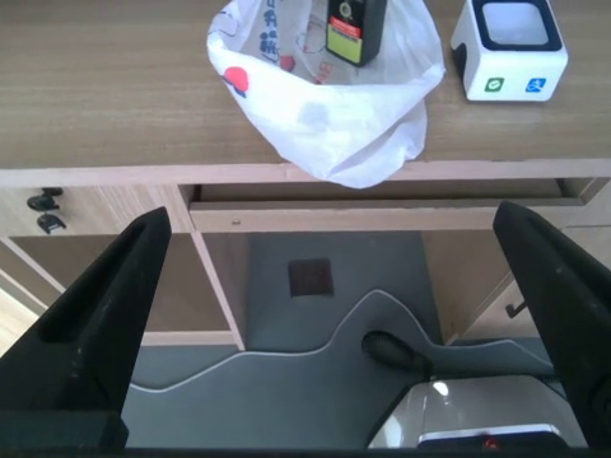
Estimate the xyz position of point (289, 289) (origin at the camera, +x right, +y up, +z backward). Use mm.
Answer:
(-42, -163, -1119)

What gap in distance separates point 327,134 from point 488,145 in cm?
18.8

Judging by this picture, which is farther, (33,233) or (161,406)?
(161,406)

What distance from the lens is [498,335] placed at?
1.020m

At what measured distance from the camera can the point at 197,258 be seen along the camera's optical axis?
3.357 ft

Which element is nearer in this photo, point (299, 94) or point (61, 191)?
point (299, 94)

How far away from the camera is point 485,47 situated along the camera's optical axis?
0.450m

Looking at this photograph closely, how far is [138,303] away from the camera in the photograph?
0.347ft

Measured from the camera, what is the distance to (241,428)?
92.6cm

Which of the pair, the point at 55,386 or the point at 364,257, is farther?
the point at 364,257

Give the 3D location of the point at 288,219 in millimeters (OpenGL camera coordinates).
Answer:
(-22, 11, -541)

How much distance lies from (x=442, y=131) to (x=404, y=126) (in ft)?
0.181

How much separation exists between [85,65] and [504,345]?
1056 mm

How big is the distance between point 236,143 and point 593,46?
1.580 ft

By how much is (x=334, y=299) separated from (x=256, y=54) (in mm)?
763

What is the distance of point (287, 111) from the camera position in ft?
1.220

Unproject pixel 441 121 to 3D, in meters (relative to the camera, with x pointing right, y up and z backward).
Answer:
(0.149, 0.117, -0.468)

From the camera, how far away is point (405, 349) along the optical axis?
1.026 metres

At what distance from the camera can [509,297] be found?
0.779m

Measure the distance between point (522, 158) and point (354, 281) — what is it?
733 millimetres

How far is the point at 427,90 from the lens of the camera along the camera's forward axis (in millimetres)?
438

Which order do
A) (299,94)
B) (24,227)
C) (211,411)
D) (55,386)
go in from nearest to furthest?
1. (55,386)
2. (299,94)
3. (24,227)
4. (211,411)

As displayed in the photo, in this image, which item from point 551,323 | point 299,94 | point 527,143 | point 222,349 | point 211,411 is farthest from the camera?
point 222,349
